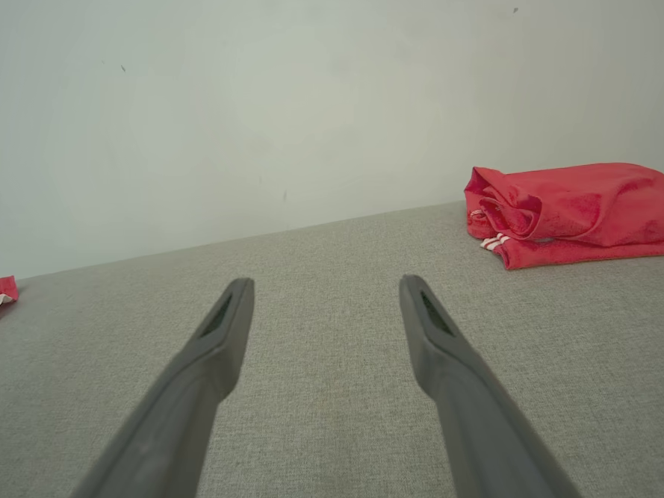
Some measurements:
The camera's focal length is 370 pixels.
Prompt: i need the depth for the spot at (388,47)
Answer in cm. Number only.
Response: 51.7

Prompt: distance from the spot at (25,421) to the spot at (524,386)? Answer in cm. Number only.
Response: 34.8

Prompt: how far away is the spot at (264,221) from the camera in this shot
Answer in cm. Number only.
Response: 65.5

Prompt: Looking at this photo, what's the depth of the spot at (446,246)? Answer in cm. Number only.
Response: 35.3

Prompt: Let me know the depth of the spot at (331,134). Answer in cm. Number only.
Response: 57.8

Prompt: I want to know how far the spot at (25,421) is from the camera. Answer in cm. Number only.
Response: 26.5

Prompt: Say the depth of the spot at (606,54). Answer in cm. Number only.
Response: 49.8

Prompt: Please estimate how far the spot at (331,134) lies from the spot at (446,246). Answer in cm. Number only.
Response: 30.8

